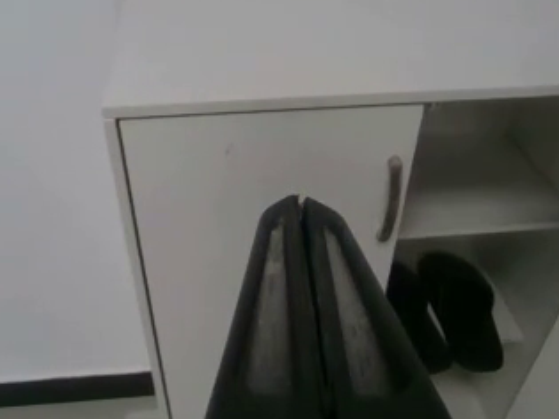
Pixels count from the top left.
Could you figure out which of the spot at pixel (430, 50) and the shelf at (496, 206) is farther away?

It's the shelf at (496, 206).

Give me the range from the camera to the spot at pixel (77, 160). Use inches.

Approximately 27.0 in.

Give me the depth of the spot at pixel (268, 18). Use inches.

Looks like 20.5 in.

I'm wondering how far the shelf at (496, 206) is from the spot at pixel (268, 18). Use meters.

Around 0.299 m.

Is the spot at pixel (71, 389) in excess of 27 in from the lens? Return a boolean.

true

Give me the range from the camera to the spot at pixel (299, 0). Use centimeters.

55.9 cm from the camera.

